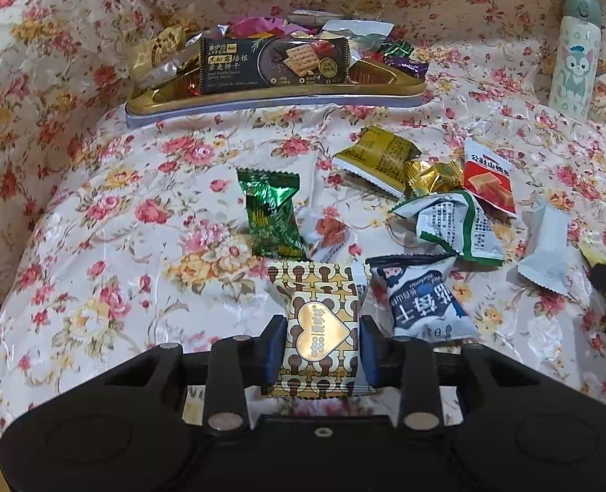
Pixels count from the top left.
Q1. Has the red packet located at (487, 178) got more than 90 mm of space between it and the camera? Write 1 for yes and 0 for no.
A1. 1

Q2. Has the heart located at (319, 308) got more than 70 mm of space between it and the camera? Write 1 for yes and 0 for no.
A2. 1

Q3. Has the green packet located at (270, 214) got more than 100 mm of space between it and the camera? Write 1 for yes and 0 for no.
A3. 1

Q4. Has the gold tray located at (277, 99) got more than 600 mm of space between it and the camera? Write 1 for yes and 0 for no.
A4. 0

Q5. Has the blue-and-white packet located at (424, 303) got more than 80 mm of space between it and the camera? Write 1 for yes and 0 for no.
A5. 1

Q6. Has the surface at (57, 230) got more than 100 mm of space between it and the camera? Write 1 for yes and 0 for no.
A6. 1

